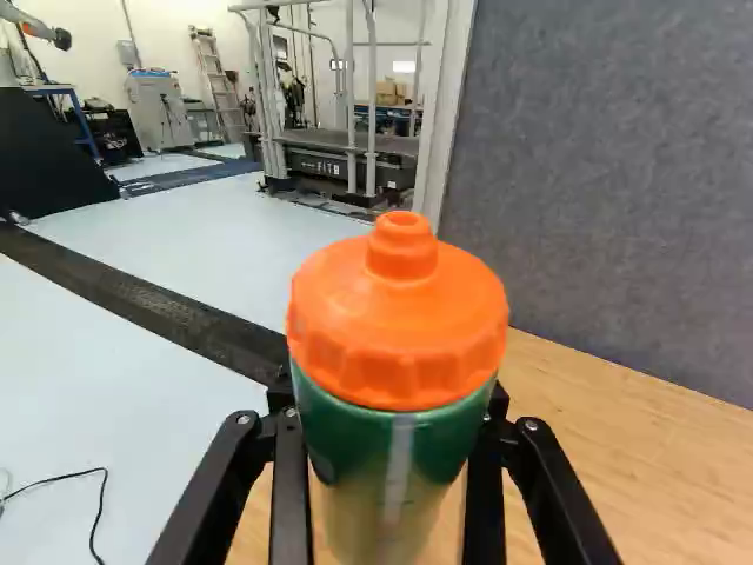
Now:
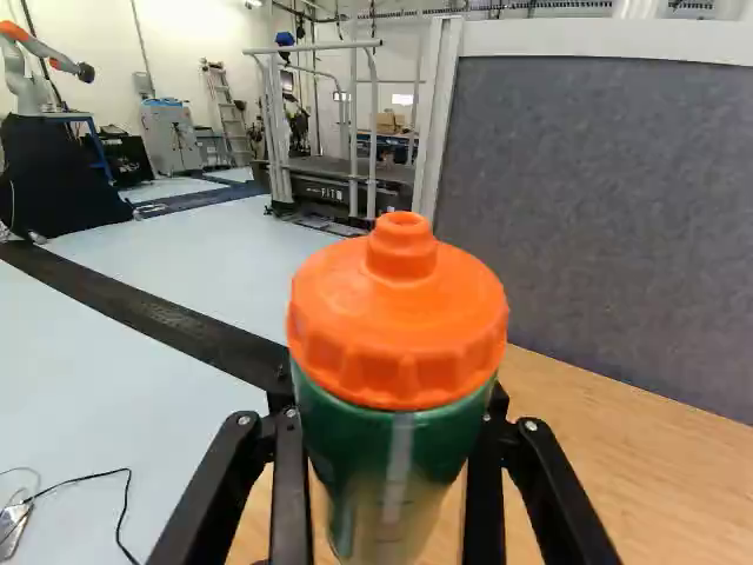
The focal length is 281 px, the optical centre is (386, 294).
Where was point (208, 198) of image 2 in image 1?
[199, 175]
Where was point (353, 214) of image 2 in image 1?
[351, 191]
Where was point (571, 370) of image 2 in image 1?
[625, 375]
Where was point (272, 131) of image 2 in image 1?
[263, 100]
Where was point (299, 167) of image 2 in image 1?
[293, 140]
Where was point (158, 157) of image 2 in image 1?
[146, 132]
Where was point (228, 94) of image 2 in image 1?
[219, 64]
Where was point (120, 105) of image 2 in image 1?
[104, 76]
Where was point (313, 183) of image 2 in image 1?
[308, 157]
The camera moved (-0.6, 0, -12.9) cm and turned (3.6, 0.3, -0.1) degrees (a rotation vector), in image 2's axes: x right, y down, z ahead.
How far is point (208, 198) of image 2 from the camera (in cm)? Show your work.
Match in image 1: (199, 175)
Lens distortion: small
With the camera's turn undone = (199, 175) rotated by (-3.6, -0.3, 0.1) degrees = (202, 195)
Shift in x = 202 - 208 = -6 px, too small to triangulate
Depth ≈ 395.4 cm
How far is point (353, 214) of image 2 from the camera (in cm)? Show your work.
Match in image 1: (351, 191)
Lens distortion: small
With the camera's turn undone = (351, 191) rotated by (-3.6, -0.3, 0.1) degrees = (350, 210)
Shift in y = 210 - 214 = -4 px, too small to triangulate
Depth ≈ 268.8 cm
